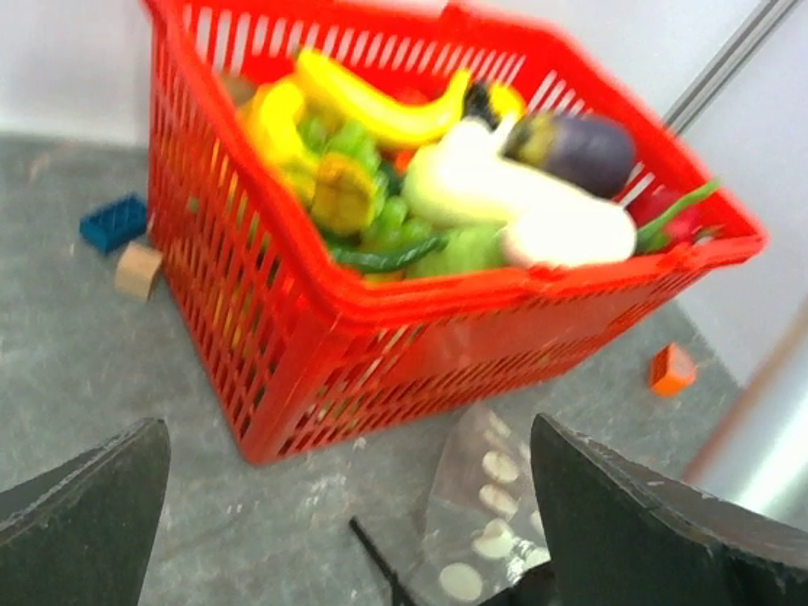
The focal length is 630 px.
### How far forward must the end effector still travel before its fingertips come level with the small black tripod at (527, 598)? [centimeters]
Still 1.8 centimeters.

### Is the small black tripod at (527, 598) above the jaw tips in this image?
No.

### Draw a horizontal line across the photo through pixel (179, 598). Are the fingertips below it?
No.

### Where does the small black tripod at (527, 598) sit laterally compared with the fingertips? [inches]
About 3.4 inches to the right, I think.

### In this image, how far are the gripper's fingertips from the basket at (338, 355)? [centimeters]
Distance is 19.5 centimeters.

